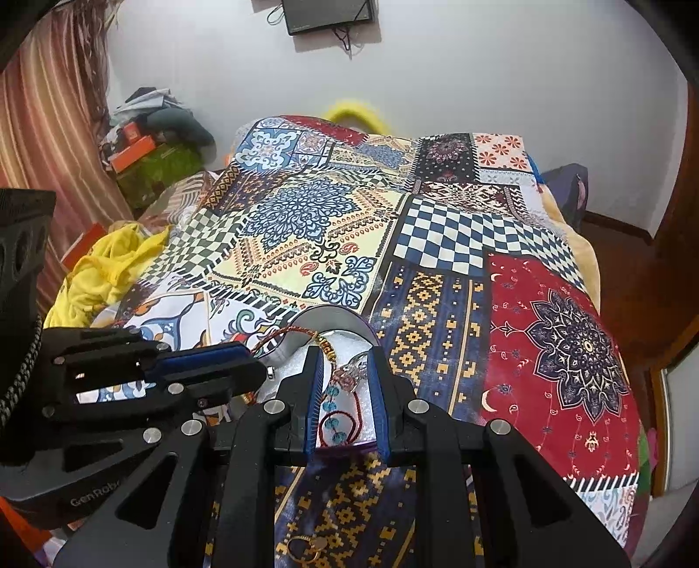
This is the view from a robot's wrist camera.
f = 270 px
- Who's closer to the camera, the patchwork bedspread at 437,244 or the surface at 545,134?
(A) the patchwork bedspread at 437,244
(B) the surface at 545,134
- A
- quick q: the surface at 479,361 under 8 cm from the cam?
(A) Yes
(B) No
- B
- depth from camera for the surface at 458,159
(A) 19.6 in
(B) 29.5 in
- A
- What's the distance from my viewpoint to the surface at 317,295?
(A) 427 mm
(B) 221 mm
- B
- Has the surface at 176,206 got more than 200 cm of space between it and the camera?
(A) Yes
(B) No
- B
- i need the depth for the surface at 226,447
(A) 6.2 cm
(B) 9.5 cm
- A
